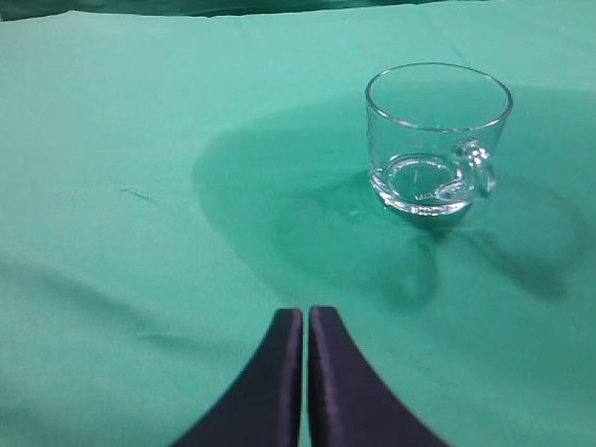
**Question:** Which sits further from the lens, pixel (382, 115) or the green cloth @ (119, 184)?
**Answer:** The green cloth @ (119, 184) is the more distant one.

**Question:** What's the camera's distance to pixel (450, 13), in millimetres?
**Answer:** Close to 607 millimetres.

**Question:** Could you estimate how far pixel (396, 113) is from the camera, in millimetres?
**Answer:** Roughly 358 millimetres.

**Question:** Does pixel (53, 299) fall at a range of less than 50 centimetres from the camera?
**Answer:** yep

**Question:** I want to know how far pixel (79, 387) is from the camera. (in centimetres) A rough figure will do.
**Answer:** About 26 centimetres from the camera.

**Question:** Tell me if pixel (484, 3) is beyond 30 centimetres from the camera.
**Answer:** yep

